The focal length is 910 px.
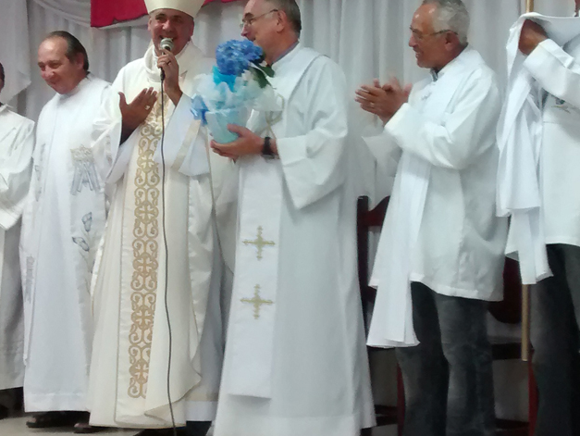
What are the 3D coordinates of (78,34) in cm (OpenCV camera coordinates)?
(-138, -119, 591)

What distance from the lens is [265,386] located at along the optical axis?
327 cm

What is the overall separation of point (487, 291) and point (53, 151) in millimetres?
2379

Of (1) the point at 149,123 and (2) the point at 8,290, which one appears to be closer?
(1) the point at 149,123

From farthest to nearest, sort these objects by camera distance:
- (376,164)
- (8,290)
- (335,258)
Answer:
(8,290) > (376,164) > (335,258)

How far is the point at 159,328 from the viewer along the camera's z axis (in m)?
3.65

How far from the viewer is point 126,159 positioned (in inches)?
150

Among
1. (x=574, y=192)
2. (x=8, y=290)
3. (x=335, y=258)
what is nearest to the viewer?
(x=574, y=192)

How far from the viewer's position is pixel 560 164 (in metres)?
2.69

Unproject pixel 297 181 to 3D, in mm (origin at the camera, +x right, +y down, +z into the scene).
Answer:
(27, -130, 3295)

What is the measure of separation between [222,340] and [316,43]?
1.56 meters

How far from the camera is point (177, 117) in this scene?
3626 mm

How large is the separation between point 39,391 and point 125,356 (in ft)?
2.66

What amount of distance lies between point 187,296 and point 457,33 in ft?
4.91

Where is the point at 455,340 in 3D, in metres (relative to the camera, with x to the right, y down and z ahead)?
(0.53, 0.39, 2.94)

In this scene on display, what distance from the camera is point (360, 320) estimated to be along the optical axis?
3.39 metres

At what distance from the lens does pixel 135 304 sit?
3698mm

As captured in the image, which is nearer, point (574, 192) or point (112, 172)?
point (574, 192)

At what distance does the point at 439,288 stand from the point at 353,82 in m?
1.57

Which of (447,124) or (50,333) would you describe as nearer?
(447,124)

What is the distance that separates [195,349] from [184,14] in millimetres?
1394

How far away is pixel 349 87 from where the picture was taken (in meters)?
4.25

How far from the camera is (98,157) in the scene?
3884 mm
